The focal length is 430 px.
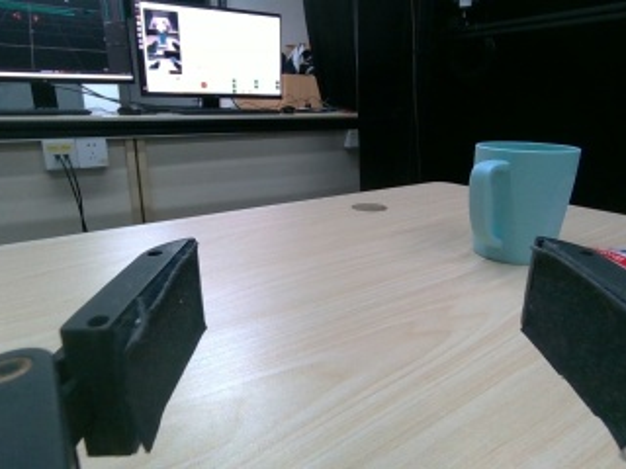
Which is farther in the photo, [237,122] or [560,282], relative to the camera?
[237,122]

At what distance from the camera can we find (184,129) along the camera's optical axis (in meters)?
1.377

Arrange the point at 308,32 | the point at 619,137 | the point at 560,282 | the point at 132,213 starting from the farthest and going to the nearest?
the point at 308,32 > the point at 132,213 > the point at 619,137 > the point at 560,282

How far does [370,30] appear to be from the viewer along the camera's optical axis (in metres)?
1.624

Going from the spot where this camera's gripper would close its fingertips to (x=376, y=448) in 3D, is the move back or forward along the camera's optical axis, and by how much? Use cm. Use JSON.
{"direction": "forward", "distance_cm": 6.1}

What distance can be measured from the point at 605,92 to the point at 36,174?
152.0 centimetres

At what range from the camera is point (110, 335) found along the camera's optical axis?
0.207 ft

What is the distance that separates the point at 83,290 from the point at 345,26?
5.523ft

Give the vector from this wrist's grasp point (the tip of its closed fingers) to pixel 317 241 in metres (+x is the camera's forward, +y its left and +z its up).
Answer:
(0.322, 0.007, 0.001)

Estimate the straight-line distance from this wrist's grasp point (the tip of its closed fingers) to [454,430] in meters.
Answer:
0.116

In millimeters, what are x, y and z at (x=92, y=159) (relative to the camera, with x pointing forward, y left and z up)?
(1278, 658, 226)

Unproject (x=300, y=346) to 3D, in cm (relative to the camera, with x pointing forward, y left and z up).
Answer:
(24.7, 0.7, -6.5)

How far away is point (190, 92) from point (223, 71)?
13.7 cm

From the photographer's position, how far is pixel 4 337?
0.258 m

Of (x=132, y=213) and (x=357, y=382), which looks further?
(x=132, y=213)

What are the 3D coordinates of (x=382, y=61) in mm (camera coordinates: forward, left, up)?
(1605, -264, 658)

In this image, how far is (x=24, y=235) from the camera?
123.7 centimetres

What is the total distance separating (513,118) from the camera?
47.84 inches

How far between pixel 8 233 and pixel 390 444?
1374 mm

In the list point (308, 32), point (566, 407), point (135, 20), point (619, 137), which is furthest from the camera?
point (308, 32)

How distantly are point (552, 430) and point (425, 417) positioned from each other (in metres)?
0.055

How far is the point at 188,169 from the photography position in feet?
4.889

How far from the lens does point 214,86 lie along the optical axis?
143.9 cm

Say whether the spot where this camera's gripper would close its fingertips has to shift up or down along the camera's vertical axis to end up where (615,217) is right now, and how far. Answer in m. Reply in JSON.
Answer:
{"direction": "up", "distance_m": 0.029}

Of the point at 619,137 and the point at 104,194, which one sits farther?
the point at 104,194

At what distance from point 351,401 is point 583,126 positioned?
114.5cm

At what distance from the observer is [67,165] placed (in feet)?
4.080
